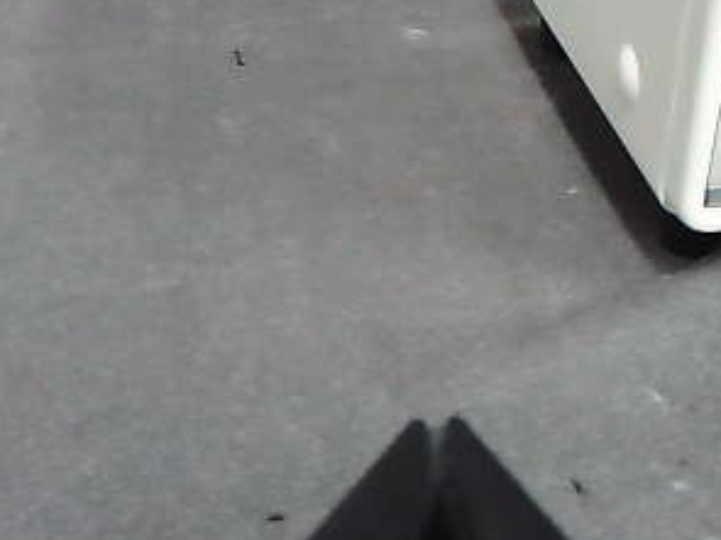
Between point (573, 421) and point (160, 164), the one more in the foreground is point (573, 421).
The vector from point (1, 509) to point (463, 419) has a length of 115 millimeters.
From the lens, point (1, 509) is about 279 millimeters away.
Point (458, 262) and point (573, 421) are 74 millimeters apart.
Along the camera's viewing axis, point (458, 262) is 349 millimeters out.
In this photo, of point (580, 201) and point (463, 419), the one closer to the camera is point (463, 419).
